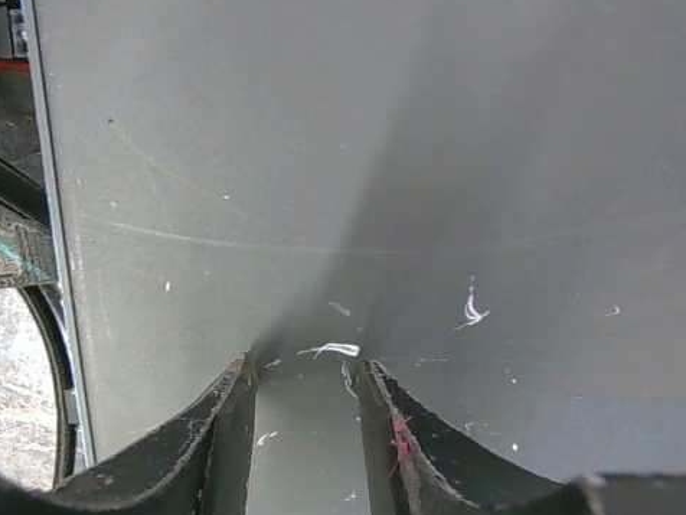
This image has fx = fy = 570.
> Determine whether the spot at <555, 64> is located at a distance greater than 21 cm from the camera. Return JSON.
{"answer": false}
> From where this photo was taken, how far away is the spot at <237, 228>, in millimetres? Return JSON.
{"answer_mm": 145}
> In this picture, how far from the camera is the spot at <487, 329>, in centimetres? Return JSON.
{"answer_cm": 15.0}
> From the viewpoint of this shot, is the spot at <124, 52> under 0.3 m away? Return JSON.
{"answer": true}
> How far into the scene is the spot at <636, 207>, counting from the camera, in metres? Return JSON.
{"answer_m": 0.143}
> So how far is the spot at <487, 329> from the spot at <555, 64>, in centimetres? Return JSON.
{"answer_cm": 6.6}
